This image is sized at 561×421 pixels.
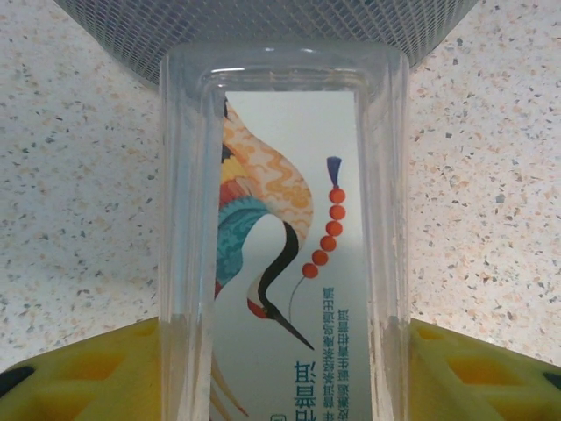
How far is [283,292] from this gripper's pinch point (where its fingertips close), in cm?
2.7

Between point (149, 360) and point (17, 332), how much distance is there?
0.121 m

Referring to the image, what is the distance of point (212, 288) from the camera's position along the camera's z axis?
7.3 centimetres

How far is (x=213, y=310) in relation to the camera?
73 mm

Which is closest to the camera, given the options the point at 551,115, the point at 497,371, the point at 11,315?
the point at 497,371

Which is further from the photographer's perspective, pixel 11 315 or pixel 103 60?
pixel 103 60

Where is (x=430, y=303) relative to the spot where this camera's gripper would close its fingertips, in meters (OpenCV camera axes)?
(0.067, 0.008, 0.060)

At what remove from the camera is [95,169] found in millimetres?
161

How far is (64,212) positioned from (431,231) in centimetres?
17.2

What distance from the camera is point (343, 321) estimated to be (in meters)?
0.072

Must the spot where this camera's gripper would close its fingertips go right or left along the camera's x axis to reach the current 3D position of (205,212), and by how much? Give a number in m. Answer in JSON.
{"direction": "left", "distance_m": 0.018}

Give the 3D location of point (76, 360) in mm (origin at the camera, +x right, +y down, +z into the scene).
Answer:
(-42, 31, 69)

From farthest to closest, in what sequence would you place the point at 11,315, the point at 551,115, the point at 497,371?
the point at 551,115 → the point at 11,315 → the point at 497,371

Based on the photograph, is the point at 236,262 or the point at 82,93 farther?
the point at 82,93

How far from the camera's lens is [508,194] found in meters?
0.163

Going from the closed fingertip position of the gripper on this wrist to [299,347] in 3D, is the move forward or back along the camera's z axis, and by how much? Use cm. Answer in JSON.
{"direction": "back", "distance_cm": 2.2}

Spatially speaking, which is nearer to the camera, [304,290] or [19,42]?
[304,290]

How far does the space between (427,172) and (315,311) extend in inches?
4.66

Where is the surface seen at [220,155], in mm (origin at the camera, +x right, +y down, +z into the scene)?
(-13, -12, 76)

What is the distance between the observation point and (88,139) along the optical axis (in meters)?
0.164

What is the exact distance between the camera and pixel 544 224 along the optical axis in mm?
160

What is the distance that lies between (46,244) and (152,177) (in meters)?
0.057

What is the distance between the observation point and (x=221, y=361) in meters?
0.071

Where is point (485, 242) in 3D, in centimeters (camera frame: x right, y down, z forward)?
(9.6, 1.5, 15.9)

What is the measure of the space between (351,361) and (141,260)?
0.376 ft

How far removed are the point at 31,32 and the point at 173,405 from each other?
195 millimetres

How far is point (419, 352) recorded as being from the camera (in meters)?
0.071
